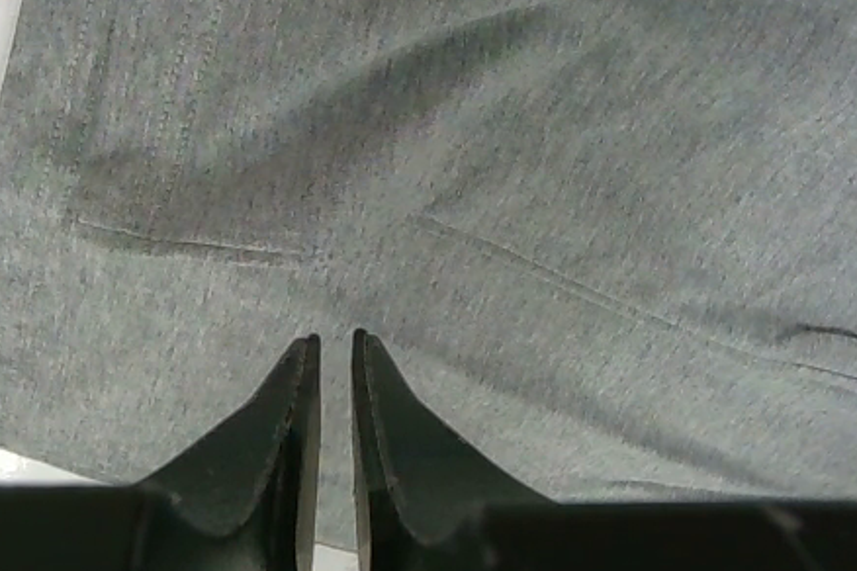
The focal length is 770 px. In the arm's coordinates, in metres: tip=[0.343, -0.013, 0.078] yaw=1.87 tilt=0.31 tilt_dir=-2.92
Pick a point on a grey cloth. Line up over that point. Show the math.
Grey cloth: at (554, 85)
Spot straight below the gripper: (328, 200)
Gap right in the image ≈ 0.056 m
Gap up in the image ≈ 0.030 m
Image right, in the arm's axes = (cos(yaw), sin(yaw)) = (cos(1.87), sin(1.87)) = (-0.295, 0.956)
Image up, in the arm's axes = (-sin(yaw), cos(yaw)) = (-0.956, -0.295)
Move = gap right × image right + gap up × image up = 0.056 × (-0.295, 0.956) + 0.030 × (-0.956, -0.295) = (-0.045, 0.045) m
Goal = tip + move = (0.343, -0.013) + (-0.045, 0.045) = (0.298, 0.032) m
Distance to move = √((-0.045)² + 0.045²) = 0.064 m
Lined up before moving (within 0.02 m)? 0.064 ≥ 0.02, so no
